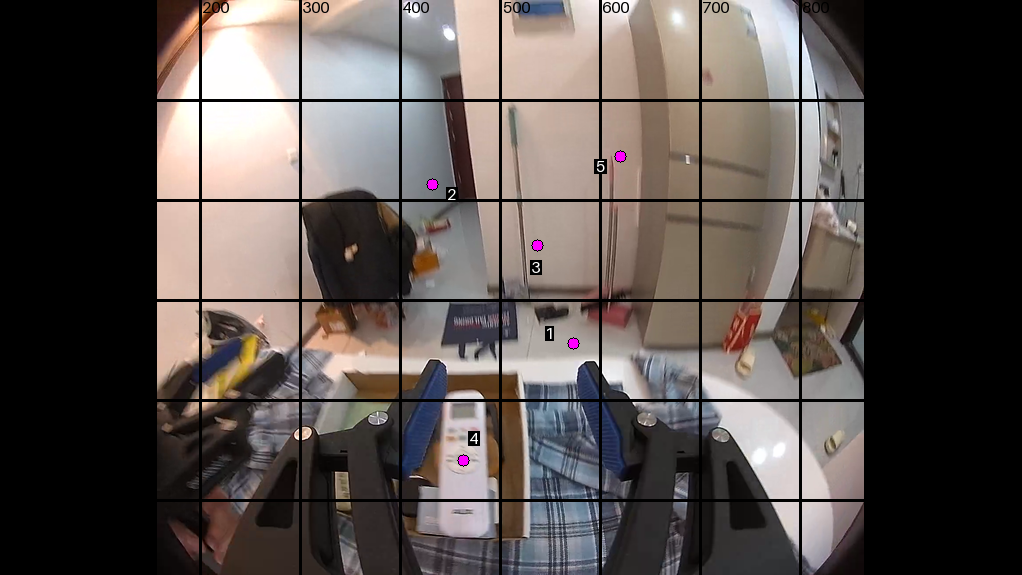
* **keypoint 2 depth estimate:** 3.4 m
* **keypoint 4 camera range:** 0.2 m
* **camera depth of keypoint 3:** 1.6 m
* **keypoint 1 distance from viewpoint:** 1.4 m
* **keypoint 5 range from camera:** 1.2 m
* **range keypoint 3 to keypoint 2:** 2.5 m
